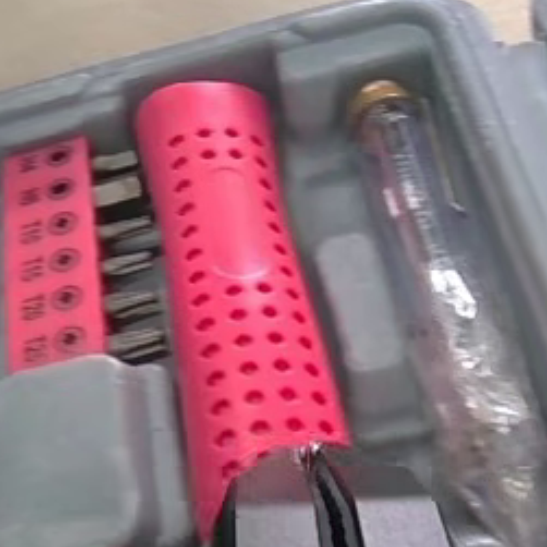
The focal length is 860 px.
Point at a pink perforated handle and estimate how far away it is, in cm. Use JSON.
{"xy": [234, 288], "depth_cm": 12.9}
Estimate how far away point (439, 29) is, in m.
0.14
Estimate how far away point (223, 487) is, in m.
0.11
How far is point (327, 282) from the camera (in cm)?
13.6
